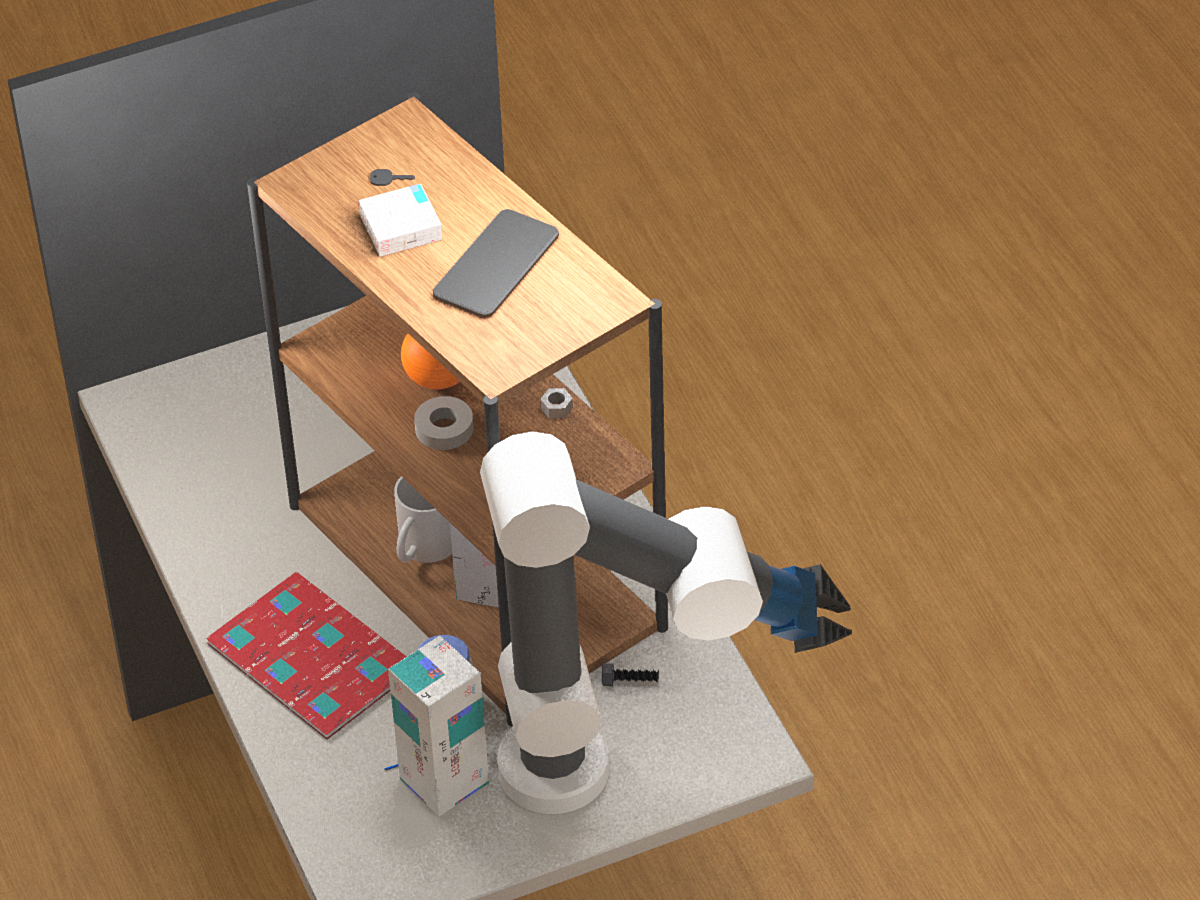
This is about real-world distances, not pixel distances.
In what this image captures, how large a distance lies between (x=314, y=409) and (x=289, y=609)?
342mm

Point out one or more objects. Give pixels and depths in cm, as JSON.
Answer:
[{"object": "phone", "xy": [495, 263], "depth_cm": 407.3}, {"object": "bolt", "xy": [626, 675], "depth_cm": 436.4}]

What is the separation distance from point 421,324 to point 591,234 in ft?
6.120

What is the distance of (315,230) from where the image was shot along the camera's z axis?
13.545 feet

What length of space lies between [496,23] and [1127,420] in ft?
4.439

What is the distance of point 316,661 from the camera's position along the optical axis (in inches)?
173.28

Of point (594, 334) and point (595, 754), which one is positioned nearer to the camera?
point (594, 334)

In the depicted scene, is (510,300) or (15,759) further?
(15,759)

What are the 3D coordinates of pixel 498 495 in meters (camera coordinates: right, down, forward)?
(-0.107, 0.048, 3.915)

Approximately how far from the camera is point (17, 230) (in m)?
5.910

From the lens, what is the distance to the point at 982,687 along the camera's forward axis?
5.216 meters

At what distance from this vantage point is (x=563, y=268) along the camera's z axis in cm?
407.6

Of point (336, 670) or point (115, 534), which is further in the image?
point (115, 534)

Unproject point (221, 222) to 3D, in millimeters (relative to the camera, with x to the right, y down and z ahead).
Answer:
(-474, -285, 4632)

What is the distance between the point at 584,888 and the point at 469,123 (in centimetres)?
106.2

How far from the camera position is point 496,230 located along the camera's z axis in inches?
161.76

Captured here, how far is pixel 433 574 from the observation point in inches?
176.40

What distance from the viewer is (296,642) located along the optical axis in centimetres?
442.2
